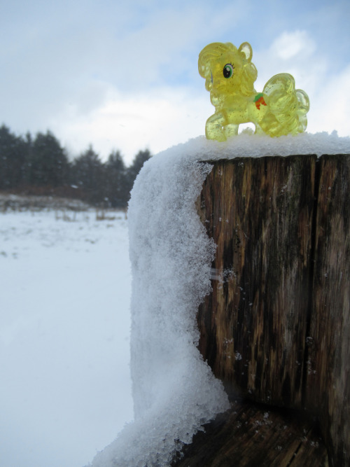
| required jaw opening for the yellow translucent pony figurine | 2 inches. |
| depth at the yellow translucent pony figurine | 5 inches. |
